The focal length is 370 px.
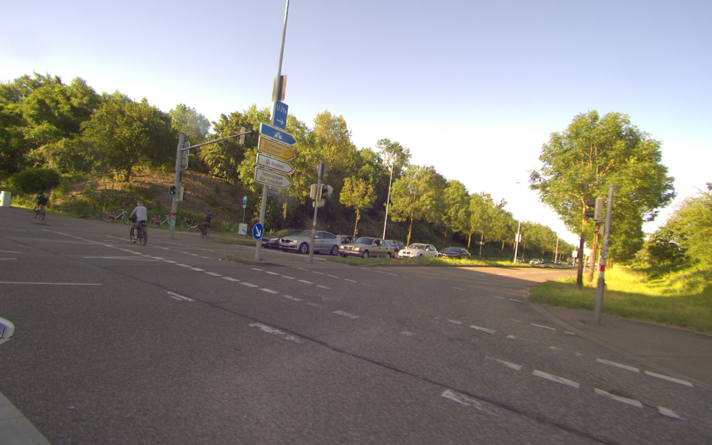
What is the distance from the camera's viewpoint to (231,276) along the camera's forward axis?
30.4ft

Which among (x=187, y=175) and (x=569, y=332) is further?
(x=187, y=175)

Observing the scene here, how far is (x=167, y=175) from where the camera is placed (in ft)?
125

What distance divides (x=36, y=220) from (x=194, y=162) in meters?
28.4

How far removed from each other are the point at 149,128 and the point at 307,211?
18801 mm

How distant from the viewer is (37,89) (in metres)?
46.9

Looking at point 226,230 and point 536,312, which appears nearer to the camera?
point 536,312

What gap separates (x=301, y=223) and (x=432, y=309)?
38315mm

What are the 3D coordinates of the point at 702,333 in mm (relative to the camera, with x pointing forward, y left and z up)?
(9388, -8846, -2501)

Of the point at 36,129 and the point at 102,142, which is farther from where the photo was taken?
the point at 36,129

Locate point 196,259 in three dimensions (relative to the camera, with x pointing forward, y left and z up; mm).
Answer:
(11767, 5191, -838)

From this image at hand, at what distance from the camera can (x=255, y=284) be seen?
8527 mm

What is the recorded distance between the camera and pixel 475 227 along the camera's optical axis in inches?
2481

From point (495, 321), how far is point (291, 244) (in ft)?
50.7

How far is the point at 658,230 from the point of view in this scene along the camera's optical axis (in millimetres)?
61415

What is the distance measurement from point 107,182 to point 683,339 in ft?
139

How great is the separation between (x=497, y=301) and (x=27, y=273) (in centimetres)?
1167

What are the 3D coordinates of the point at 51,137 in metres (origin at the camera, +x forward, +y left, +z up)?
(40.29, 33.72, 10.11)

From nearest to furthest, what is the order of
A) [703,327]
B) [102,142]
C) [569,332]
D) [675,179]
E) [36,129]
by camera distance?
1. [569,332]
2. [703,327]
3. [675,179]
4. [102,142]
5. [36,129]

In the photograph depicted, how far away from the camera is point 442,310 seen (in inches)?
342

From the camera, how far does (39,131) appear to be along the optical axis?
128 ft

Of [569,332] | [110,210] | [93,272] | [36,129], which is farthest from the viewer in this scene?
[36,129]

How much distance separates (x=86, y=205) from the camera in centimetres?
3067
